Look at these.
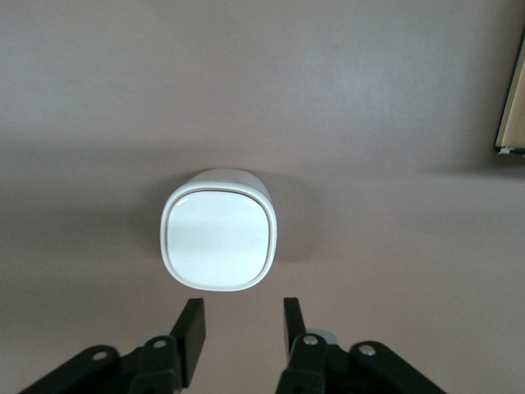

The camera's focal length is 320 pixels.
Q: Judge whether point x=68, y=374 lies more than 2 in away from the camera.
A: Yes
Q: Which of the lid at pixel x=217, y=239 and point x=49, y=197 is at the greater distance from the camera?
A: Point x=49, y=197
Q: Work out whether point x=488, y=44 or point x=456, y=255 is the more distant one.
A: Point x=456, y=255
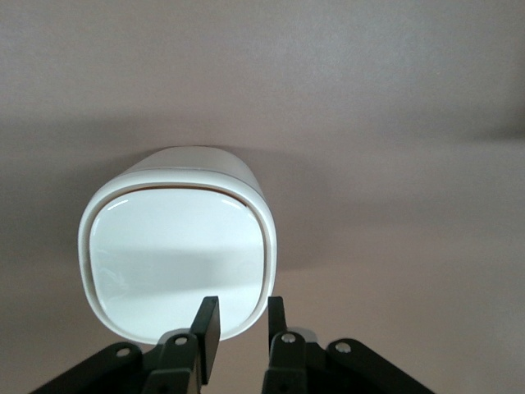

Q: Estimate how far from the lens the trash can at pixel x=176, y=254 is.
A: 8.1 in
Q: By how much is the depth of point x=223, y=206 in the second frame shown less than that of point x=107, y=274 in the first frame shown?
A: 12.4 in
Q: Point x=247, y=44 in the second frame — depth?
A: 11.4 in
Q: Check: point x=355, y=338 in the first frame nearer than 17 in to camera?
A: No
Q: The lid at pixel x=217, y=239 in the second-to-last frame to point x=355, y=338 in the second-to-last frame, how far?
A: 13.7 in
